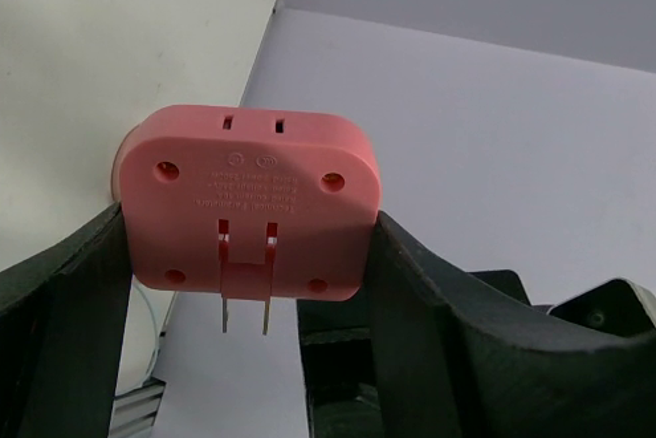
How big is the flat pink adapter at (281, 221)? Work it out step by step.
Real size: about 6.2 cm
Edge pixels: (124, 211), (372, 228)
Size in the image = sqrt((372 - 124)^2 + (228 - 211)^2) = 249 px
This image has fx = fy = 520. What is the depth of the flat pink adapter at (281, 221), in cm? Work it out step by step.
Distance = focal length * real size / size in the image = 520 * 6.2 / 249 = 12.9 cm
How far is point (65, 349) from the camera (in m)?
0.091
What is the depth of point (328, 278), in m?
0.140
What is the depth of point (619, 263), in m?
0.776
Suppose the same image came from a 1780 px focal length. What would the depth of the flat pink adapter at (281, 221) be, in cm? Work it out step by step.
Distance = focal length * real size / size in the image = 1780 * 6.2 / 249 = 44.3 cm
